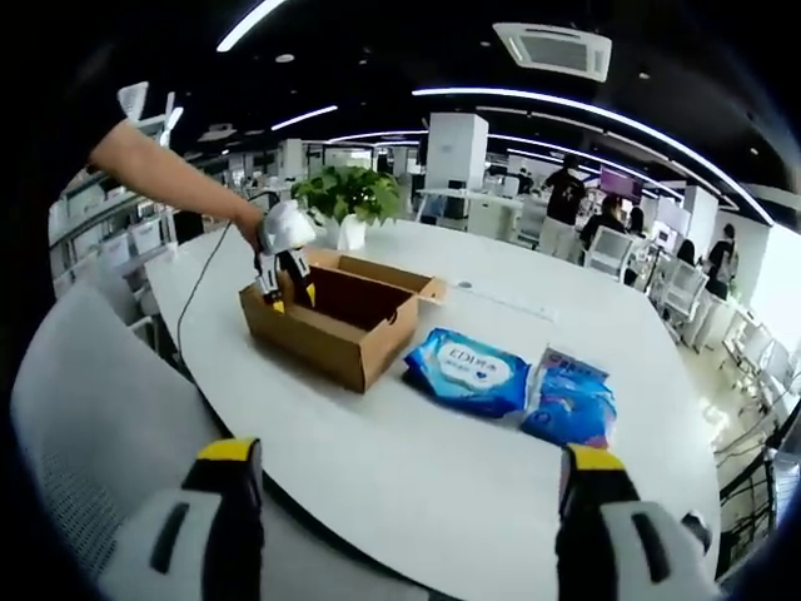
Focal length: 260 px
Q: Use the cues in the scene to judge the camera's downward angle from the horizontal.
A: 29°
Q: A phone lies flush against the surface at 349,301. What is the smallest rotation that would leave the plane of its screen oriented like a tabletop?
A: 82°
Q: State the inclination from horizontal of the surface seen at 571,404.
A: 36°
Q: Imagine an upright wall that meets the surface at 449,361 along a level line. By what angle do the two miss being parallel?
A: 86°
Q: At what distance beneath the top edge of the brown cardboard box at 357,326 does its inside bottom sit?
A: 0.086m
